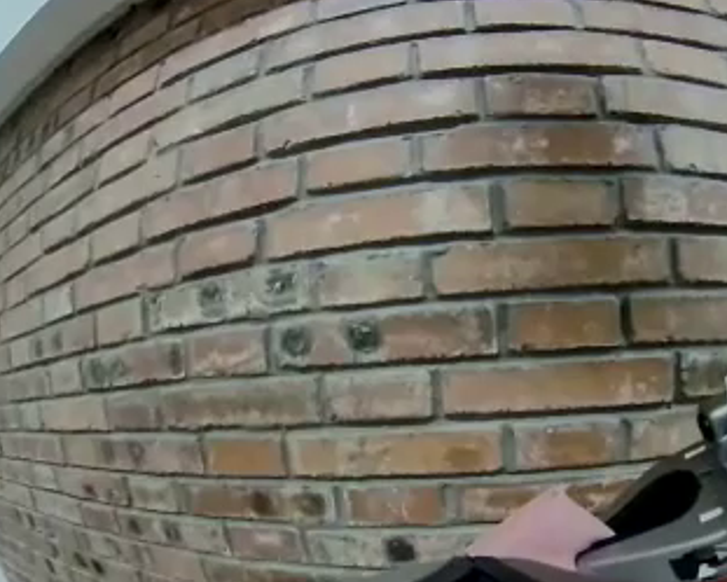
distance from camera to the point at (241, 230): 41 cm
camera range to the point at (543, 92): 32 cm
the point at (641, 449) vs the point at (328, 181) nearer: the point at (641, 449)
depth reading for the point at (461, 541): 30 cm
